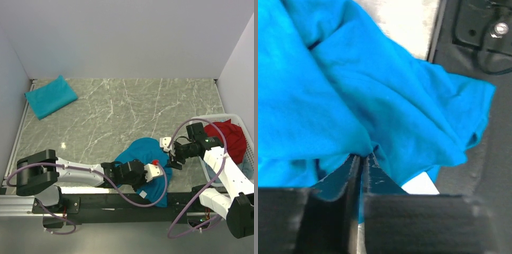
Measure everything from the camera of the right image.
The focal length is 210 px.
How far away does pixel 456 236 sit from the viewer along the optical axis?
3.0 cm

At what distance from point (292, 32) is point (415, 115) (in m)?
0.112

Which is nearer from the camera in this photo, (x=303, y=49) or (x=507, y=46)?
(x=303, y=49)

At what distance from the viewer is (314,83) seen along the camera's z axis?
0.148 m

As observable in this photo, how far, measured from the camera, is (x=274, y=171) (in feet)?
0.458

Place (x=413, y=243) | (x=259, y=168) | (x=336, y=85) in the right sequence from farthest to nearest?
(x=336, y=85) → (x=259, y=168) → (x=413, y=243)

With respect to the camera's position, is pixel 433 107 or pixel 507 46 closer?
pixel 433 107

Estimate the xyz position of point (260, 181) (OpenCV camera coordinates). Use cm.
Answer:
(-8.7, 3.8, 14.0)

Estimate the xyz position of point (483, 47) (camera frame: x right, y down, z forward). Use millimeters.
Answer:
(89, -72, 194)

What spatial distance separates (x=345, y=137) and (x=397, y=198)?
0.104 meters

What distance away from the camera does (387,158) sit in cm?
15.9

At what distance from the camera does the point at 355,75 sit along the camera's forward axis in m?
0.164

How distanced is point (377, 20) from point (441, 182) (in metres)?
0.160

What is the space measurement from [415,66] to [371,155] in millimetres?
92

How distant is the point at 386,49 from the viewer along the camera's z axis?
16.5cm

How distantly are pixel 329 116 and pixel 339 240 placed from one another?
89 mm

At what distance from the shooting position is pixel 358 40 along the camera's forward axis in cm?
16.9

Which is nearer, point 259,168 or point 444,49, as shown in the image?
point 259,168

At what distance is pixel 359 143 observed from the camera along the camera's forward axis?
135 mm

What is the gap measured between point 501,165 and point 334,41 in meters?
0.185

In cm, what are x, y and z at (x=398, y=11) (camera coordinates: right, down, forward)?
(1.2, -10.7, 19.4)

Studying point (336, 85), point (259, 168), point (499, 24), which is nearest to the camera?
point (259, 168)

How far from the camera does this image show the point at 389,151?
159mm
